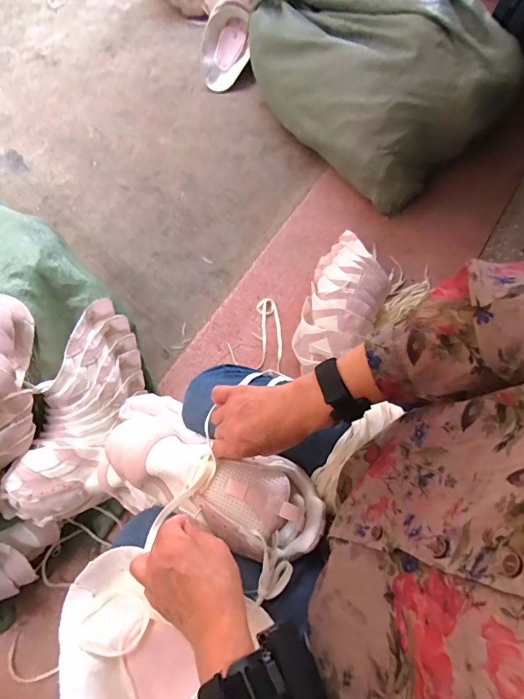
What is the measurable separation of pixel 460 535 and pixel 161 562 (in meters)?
0.23

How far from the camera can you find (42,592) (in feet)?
2.54

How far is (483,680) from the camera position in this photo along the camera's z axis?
0.602ft

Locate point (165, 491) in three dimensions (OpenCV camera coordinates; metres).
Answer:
(-0.108, 0.159, 0.440)

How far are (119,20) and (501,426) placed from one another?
185.0cm

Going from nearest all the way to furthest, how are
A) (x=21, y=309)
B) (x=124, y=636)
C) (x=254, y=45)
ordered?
(x=124, y=636) < (x=21, y=309) < (x=254, y=45)

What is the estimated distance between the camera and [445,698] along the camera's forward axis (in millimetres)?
201

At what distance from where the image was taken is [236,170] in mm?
1212

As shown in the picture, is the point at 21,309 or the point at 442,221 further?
the point at 442,221

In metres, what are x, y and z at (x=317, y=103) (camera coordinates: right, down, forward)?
(0.151, -0.662, 1.066)

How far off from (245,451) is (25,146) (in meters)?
1.36

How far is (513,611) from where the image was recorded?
0.19 metres

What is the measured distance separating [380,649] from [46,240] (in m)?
0.86

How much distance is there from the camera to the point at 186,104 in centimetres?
134.8

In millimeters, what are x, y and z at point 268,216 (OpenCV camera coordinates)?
(21, -398, 1179)

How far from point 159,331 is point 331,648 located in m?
0.81

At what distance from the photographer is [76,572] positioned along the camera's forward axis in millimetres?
800

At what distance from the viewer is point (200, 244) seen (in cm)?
111.6

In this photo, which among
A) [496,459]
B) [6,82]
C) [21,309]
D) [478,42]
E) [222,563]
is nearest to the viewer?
[496,459]

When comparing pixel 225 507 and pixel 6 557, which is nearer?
pixel 225 507

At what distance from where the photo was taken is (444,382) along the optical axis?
1.045 ft

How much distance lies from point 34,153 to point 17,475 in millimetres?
1053
